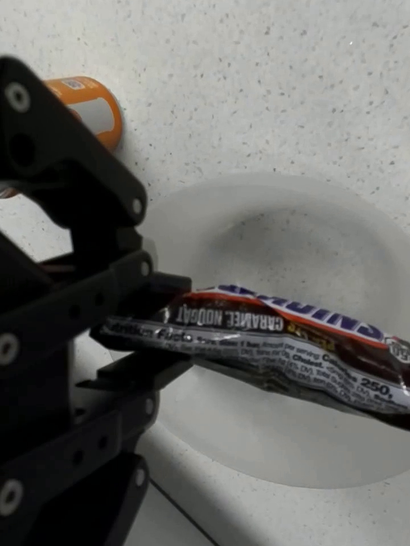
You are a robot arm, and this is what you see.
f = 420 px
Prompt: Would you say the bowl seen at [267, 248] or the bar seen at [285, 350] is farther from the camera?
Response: the bowl

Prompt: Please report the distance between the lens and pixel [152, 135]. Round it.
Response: 28 cm

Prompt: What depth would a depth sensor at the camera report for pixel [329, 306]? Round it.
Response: 29 cm

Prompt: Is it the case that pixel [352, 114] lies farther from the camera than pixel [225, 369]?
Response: yes

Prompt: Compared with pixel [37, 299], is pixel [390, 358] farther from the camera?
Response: yes

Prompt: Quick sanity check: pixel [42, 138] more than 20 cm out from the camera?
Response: no

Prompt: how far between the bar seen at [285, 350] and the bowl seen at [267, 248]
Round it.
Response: 16 cm

